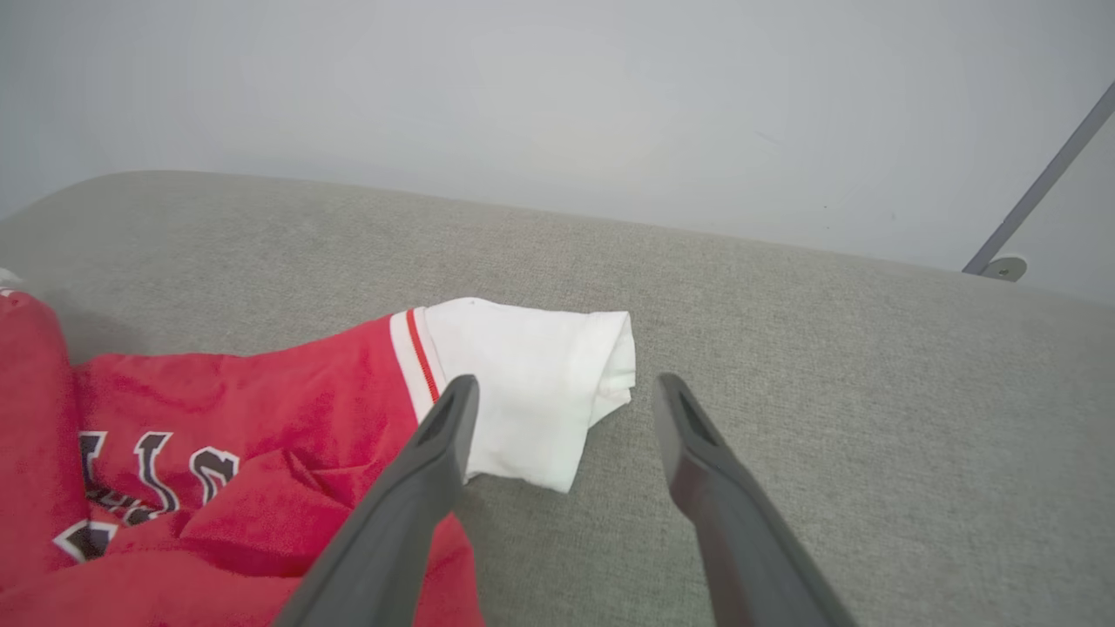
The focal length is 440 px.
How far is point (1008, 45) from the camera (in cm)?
32.4
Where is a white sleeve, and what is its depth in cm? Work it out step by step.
Pixel: (547, 360)
Endpoints: (512, 477), (528, 309)
Apparent size = sqrt((528 - 512)^2 + (477 - 309)^2) = 169 px
True size ≈ 7.3 cm
Distance = focal length * true size / apparent size = 440 * 7.3 / 169 = 19.0 cm
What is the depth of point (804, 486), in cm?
19.4
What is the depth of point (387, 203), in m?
0.38
